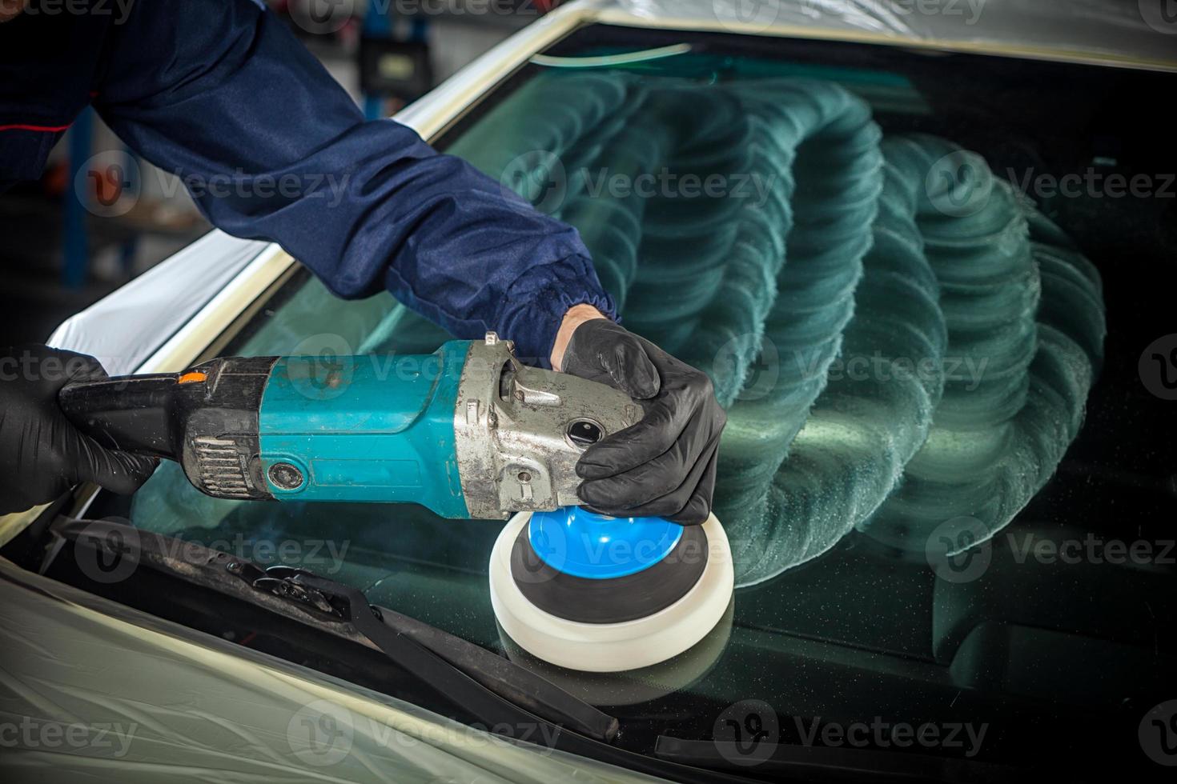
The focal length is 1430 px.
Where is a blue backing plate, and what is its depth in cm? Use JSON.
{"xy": [600, 542], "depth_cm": 102.0}
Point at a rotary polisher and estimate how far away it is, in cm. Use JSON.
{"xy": [445, 469], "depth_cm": 99.8}
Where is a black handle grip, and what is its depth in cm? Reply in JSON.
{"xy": [126, 413], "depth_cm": 104.6}
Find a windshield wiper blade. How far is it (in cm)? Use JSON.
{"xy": [362, 626], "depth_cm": 98.9}
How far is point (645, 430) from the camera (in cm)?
96.7
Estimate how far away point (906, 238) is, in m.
1.337
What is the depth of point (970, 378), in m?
1.174
